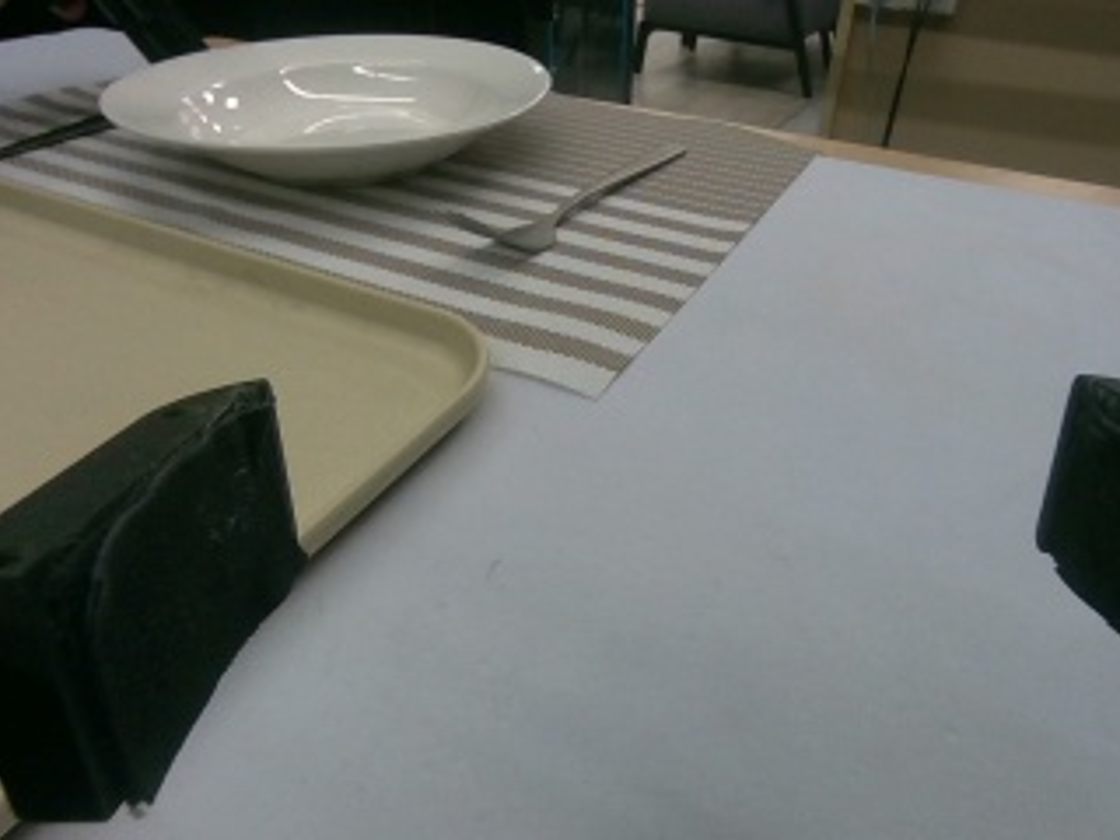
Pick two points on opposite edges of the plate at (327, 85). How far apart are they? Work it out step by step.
Real span ≈ 18.7 cm
Opposite edges: (110, 122), (544, 96)
Apparent span = √((544 - 110)² + (122 - 96)²) = 435 px
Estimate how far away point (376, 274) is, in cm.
29.3
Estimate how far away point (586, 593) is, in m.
0.175
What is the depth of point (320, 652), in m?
0.161
